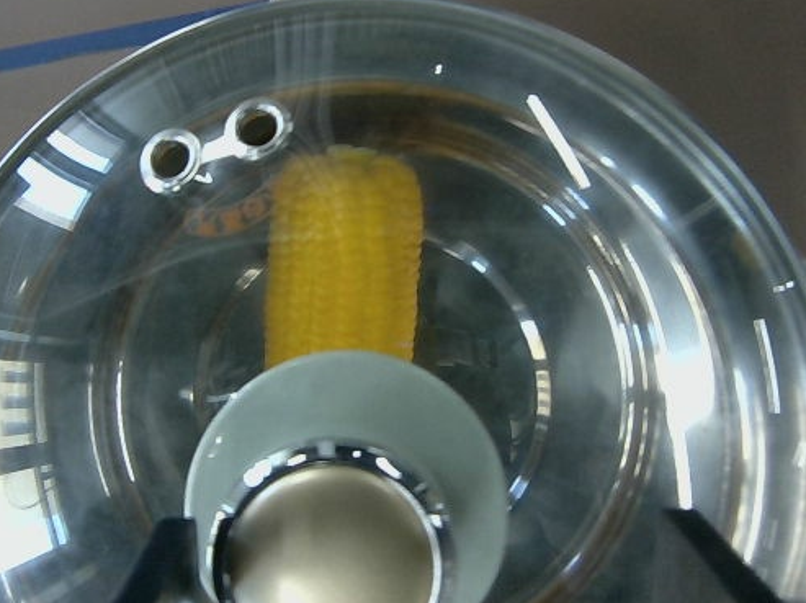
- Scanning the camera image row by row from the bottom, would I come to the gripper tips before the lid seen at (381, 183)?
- Yes.
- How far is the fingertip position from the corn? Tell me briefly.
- The fingertips are 9.9cm from the corn.
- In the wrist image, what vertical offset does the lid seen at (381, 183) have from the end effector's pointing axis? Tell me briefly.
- Go 7.2cm up.
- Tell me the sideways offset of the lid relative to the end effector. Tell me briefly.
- 0.7cm to the left to line up with the lid.
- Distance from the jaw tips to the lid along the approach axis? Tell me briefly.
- 7.5cm from the fingertips.
